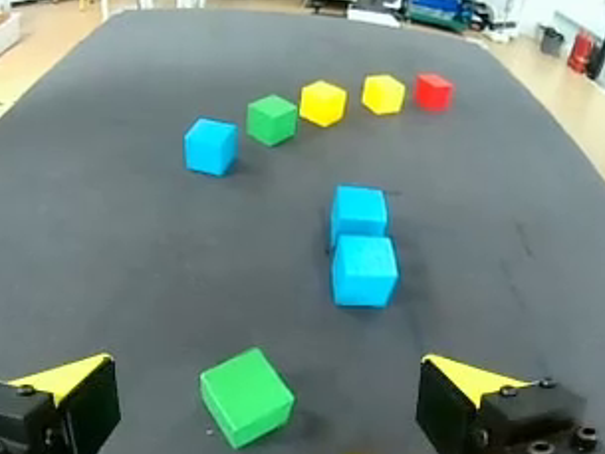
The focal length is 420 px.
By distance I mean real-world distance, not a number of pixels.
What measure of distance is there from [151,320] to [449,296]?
7.09 inches

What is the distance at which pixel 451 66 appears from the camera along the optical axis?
0.571 metres

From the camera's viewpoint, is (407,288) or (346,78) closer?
(407,288)

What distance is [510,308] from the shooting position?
0.251 m

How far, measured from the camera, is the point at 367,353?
0.218 metres

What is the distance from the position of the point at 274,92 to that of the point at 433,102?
0.177m

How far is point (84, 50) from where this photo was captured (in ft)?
1.578

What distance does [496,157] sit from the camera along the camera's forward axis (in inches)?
15.40

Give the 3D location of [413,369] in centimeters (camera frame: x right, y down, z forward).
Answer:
(6.1, 7.8, 21.3)

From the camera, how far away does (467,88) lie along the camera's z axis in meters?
0.514

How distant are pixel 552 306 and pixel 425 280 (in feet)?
0.329

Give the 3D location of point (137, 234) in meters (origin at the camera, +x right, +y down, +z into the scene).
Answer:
(-0.107, 0.006, 0.259)

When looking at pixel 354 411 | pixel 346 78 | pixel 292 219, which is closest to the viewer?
pixel 354 411

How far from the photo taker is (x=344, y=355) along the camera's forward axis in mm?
216

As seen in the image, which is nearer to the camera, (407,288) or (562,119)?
(407,288)

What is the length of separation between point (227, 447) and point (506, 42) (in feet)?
15.297

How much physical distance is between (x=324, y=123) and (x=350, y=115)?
0.039 metres

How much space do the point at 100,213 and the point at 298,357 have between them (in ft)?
0.554

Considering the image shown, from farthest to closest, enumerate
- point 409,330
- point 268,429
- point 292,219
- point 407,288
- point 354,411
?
point 292,219 → point 407,288 → point 409,330 → point 354,411 → point 268,429

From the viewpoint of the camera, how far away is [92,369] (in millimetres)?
88

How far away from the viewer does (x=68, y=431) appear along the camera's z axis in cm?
7.1

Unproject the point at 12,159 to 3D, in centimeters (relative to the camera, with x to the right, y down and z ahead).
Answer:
(-25.2, -5.8, 30.0)
